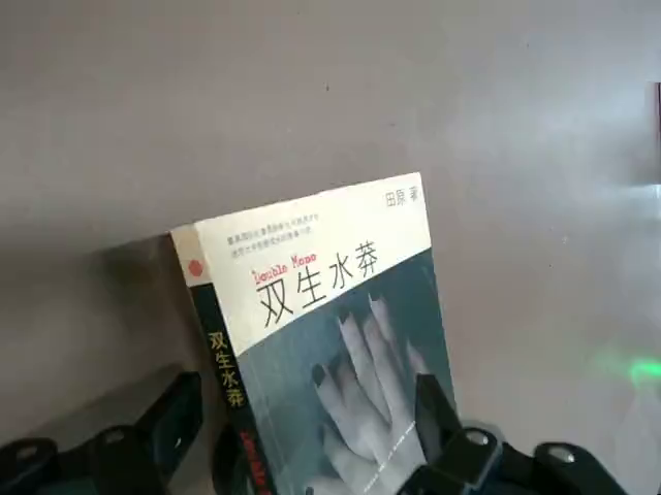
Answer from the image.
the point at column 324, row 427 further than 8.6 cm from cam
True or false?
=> True.
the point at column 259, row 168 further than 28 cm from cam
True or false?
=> False.
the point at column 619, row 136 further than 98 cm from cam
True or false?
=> False.
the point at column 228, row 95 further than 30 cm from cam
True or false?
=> False.
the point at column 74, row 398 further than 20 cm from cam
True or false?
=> False.
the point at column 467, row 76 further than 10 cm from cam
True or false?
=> True.
